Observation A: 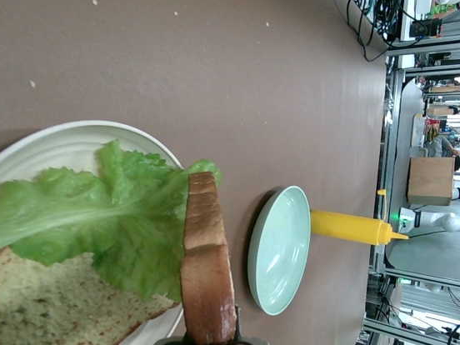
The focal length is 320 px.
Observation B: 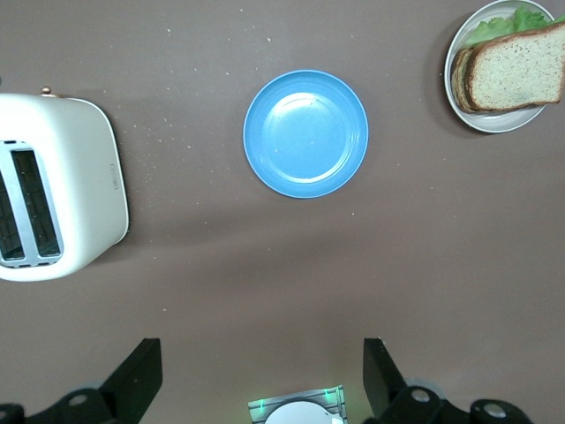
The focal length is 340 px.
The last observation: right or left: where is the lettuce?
Right.
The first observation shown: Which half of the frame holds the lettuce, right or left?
Left.
